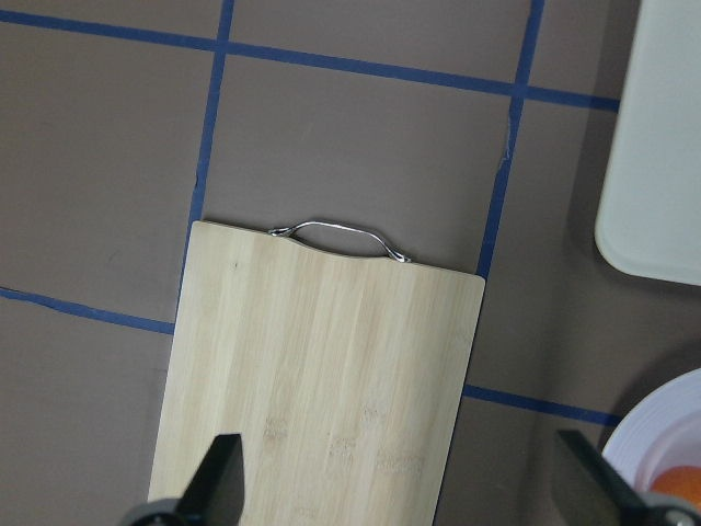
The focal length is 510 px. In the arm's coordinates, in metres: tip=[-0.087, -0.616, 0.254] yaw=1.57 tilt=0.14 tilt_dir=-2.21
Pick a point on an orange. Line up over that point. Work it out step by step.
Orange: pixel (680, 481)
Going straight down, the gripper lands at: (406, 326)
Error right in the picture ≈ 0.194 m
Error up in the picture ≈ -0.109 m
Picture right, in the arm's axes = (cos(yaw), sin(yaw)) = (cos(1.57), sin(1.57)) = (0.001, 1.000)
Picture up, in the arm's axes = (-sin(yaw), cos(yaw)) = (-1.000, 0.001)
Move = error right · picture right + error up · picture up = 0.194 · (0.001, 1.000) + (-0.109) · (-1.000, 0.001) = (0.109, 0.194) m
New position = tip + move = (-0.087, -0.616) + (0.109, 0.194) = (0.022, -0.422) m
Length of the move = √(0.109² + 0.194²) = 0.223 m
Lined up before moving (within 0.02 m)? 0.223 ≥ 0.02, so no
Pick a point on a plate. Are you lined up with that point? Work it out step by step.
Plate: pixel (655, 438)
Going straight down, the gripper lands at: (406, 326)
Error right in the picture ≈ 0.180 m
Error up in the picture ≈ -0.081 m
Picture right, in the arm's axes = (cos(yaw), sin(yaw)) = (cos(1.57), sin(1.57)) = (0.001, 1.000)
Picture up, in the arm's axes = (-sin(yaw), cos(yaw)) = (-1.000, 0.001)
Move = error right · picture right + error up · picture up = 0.180 · (0.001, 1.000) + (-0.081) · (-1.000, 0.001) = (0.081, 0.180) m
New position = tip + move = (-0.087, -0.616) + (0.081, 0.180) = (-0.006, -0.436) m
Length of the move = √(0.081² + 0.180²) = 0.197 m
Lined up (within 0.02 m)? 0.197 ≥ 0.02, so no
